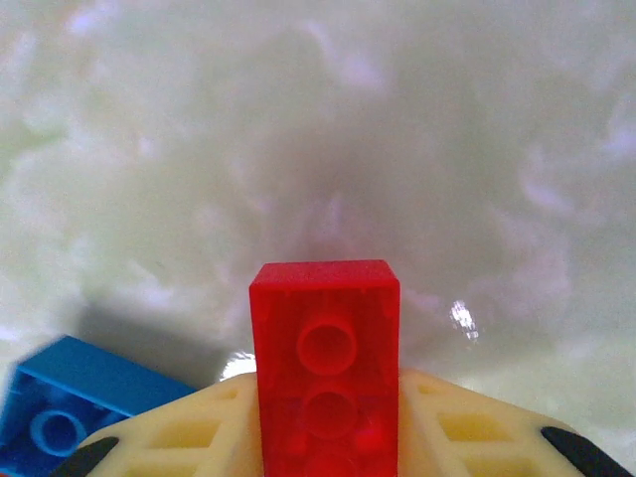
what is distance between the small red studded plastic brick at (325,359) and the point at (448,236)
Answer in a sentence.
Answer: The estimated distance from the point at (448,236) to the small red studded plastic brick at (325,359) is 5.5 cm.
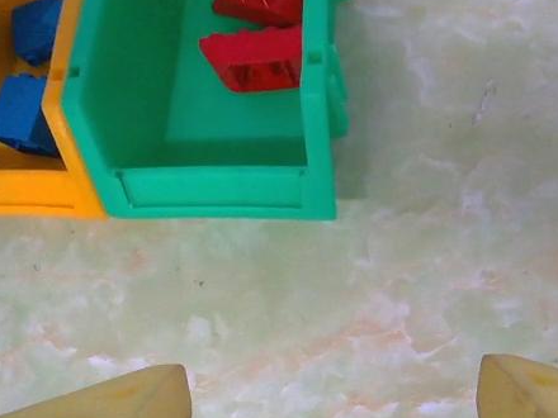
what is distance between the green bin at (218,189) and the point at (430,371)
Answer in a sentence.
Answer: The estimated distance from the point at (430,371) to the green bin at (218,189) is 13.4 cm.
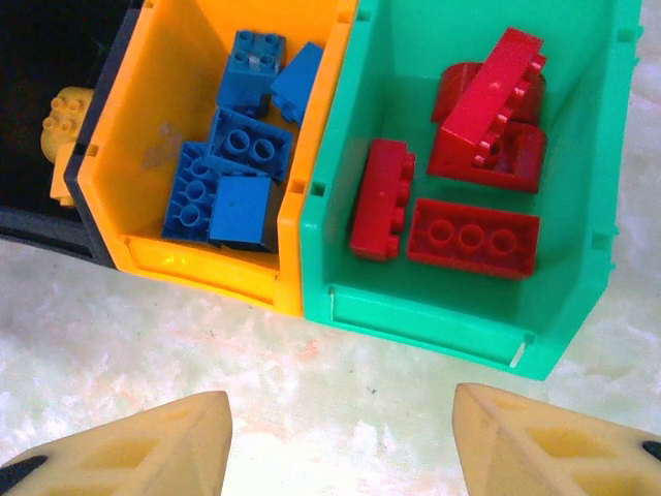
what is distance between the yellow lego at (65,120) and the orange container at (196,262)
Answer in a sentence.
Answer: The estimated distance from the orange container at (196,262) to the yellow lego at (65,120) is 16.6 cm.
